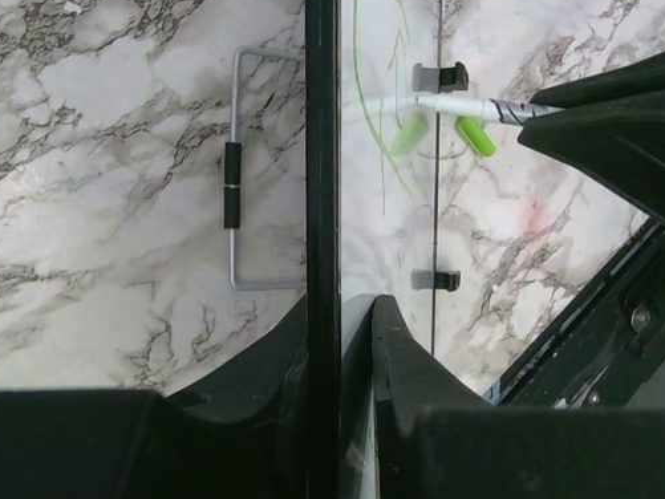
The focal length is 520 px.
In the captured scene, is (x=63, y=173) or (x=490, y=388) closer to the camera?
(x=63, y=173)

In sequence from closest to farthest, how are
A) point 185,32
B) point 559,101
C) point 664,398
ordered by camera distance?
point 559,101 → point 185,32 → point 664,398

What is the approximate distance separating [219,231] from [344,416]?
24.6 centimetres

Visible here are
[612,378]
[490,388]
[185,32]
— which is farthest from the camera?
[612,378]

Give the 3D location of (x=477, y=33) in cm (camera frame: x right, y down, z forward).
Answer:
(11.5, -17.1, 40.3)

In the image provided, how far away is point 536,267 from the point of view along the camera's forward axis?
0.458 metres

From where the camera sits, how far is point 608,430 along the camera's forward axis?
32 millimetres

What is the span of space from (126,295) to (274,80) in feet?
0.532

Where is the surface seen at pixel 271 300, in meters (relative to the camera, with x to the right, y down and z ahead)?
(-0.041, 0.034, 0.355)

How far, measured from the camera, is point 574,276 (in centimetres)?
48.1

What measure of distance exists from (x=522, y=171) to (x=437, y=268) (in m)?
0.118

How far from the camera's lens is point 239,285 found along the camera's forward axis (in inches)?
13.56

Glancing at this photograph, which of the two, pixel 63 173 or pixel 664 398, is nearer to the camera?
pixel 63 173

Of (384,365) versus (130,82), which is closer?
(384,365)

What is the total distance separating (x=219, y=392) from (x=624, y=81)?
0.192m

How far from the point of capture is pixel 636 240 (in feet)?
1.672

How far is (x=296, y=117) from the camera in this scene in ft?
1.141

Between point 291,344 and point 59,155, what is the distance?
248 millimetres

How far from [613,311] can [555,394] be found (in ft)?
0.352

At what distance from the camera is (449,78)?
0.364 m

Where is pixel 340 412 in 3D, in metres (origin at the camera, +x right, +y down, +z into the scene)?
(0.002, 0.032, 0.102)

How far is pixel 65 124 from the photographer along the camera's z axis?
0.293m

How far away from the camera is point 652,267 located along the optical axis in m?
0.519
